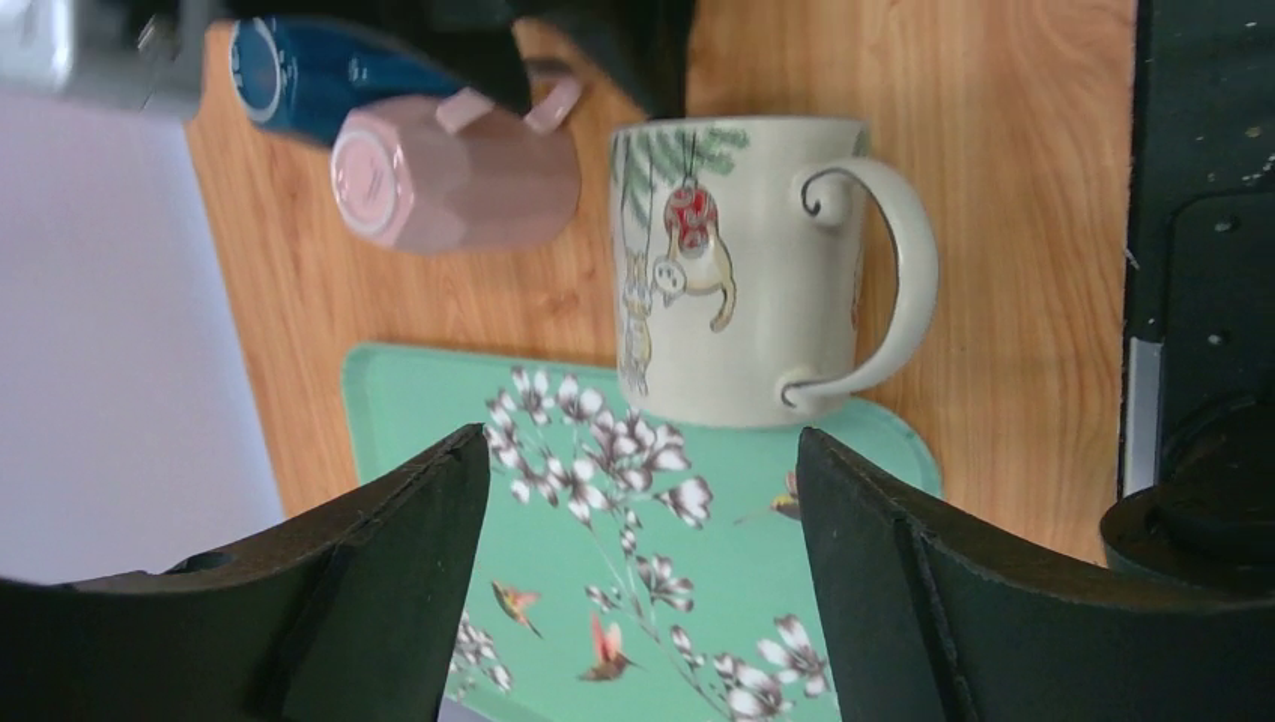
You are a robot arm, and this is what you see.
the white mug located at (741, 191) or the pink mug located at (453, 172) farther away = the pink mug
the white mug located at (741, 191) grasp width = 11.2 cm
